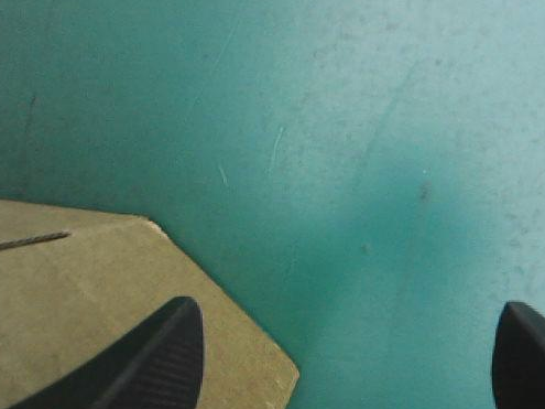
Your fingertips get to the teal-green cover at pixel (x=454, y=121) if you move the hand 4.8 centimeters to the right, 1.8 centimeters up and 13.4 centimeters forward.
